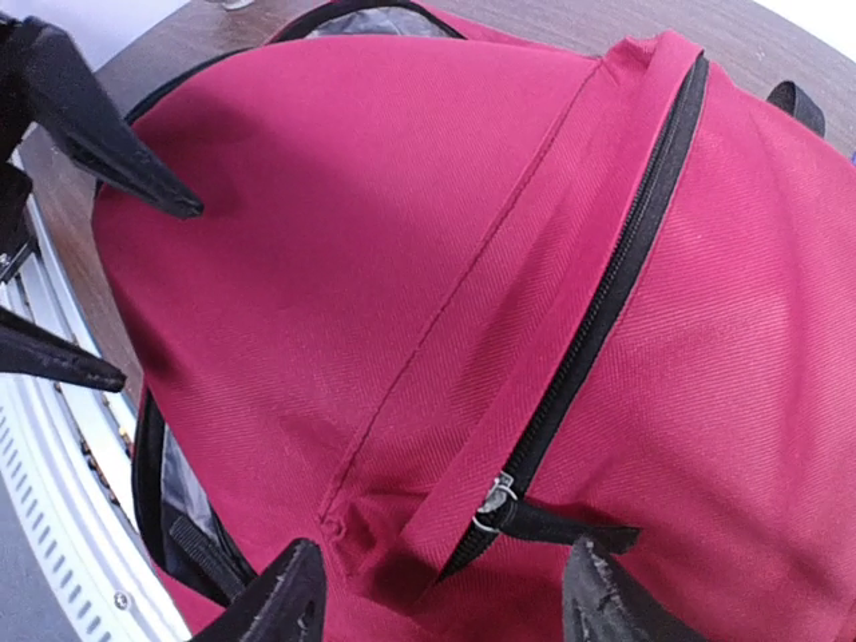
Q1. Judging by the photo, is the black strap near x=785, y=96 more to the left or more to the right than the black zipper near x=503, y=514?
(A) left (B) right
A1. (B)

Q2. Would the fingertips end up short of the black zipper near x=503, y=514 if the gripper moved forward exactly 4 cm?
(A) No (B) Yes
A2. (A)

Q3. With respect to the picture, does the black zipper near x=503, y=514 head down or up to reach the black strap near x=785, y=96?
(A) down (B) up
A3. (B)

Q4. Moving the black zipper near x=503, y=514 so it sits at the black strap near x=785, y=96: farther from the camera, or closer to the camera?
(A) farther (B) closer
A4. (A)

